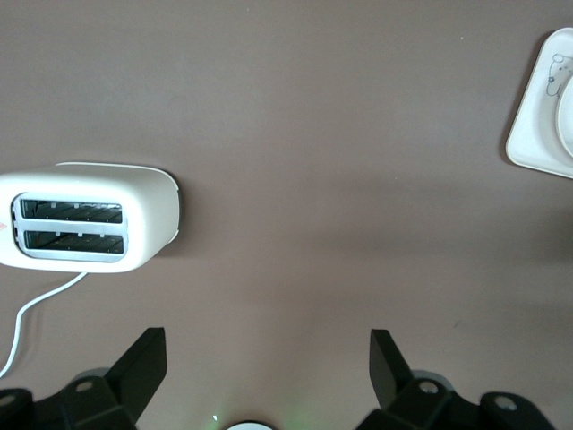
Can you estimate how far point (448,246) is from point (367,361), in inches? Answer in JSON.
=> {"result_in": 10.8}
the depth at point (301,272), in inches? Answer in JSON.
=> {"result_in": 25.2}
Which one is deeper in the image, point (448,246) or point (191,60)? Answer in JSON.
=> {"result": "point (448,246)"}
